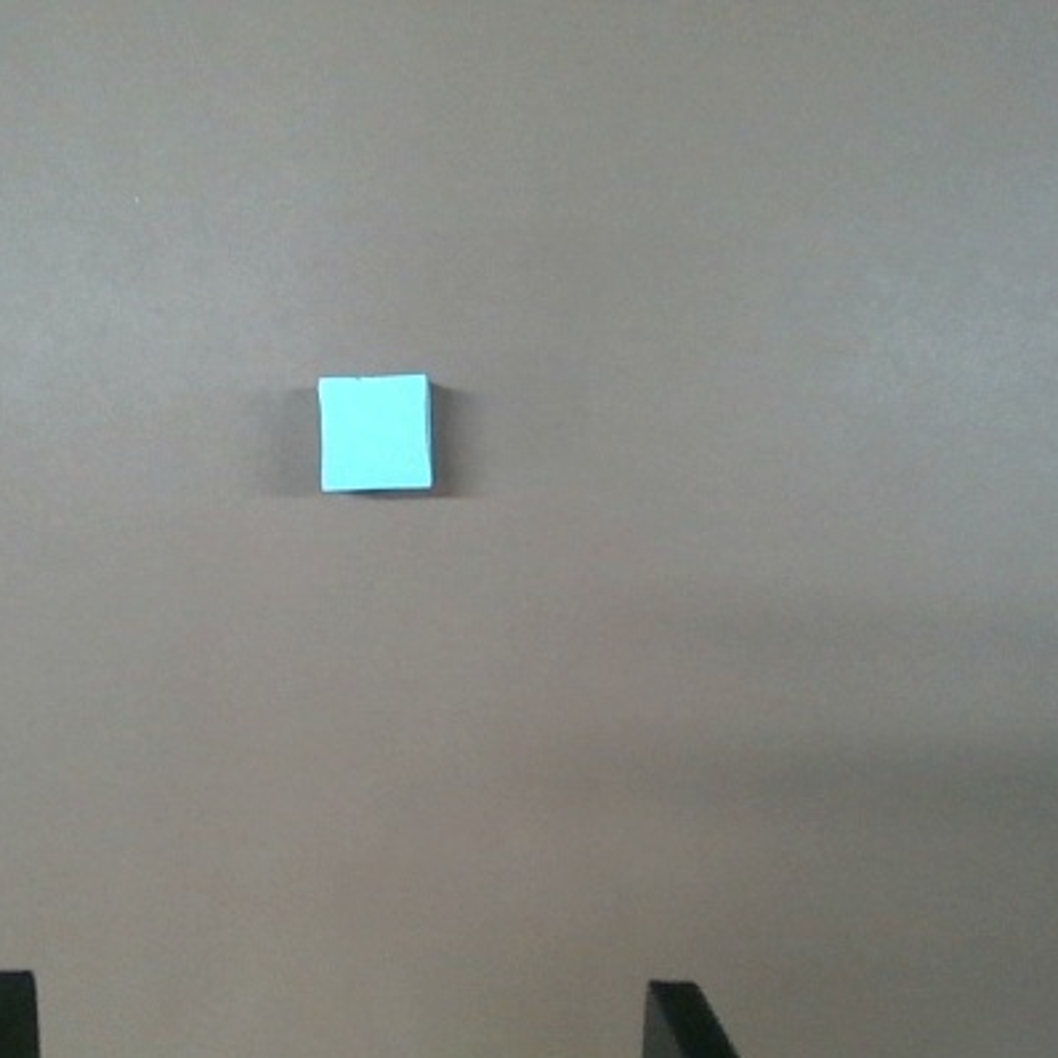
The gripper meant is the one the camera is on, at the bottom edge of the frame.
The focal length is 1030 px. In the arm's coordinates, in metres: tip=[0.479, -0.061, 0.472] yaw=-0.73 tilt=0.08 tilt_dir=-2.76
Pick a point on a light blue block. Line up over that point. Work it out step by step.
Light blue block: pixel (378, 437)
Where the gripper would land: (417, 627)
Gap right in the picture ≈ -0.017 m
Gap up in the picture ≈ 0.114 m
Picture right, in the arm's axes = (cos(yaw), sin(yaw)) = (cos(-0.73), sin(-0.73)) = (0.745, -0.667)
Picture up, in the arm's axes = (-sin(yaw), cos(yaw)) = (0.667, 0.745)
Move = gap right * picture right + gap up * picture up = -0.017 * (0.745, -0.667) + 0.114 * (0.667, 0.745) = (0.063, 0.096) m
Target = tip + move = (0.479, -0.061) + (0.063, 0.096) = (0.542, 0.035) m
Length of the move = sqrt(0.063^2 + 0.096^2) = 0.115 m
Lined up to begin with (within 0.02 m)? 0.115 >= 0.02, so no
